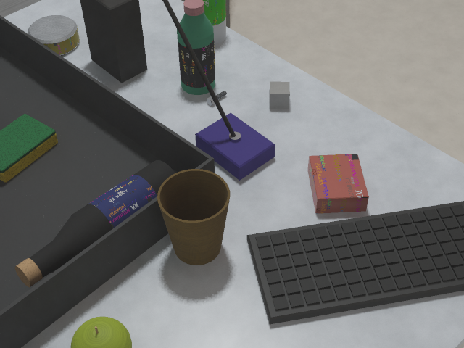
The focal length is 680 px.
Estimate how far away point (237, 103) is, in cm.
109.2
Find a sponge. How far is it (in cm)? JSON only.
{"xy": [23, 145], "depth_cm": 98.7}
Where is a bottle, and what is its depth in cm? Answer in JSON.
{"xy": [201, 46], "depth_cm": 104.2}
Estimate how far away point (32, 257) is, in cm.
80.8
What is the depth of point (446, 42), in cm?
224.6
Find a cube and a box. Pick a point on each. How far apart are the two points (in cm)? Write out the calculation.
Cube: at (279, 96), depth ≈ 106.0 cm
Box: at (337, 183), depth ≈ 92.5 cm
Offset across the image ≈ 15.1 cm
Depth offset = 106.0 - 92.5 = 13.5 cm
Straight-line distance = √(offset across the image² + depth offset²) = √(15.1² + 13.5²) = 20.3 cm
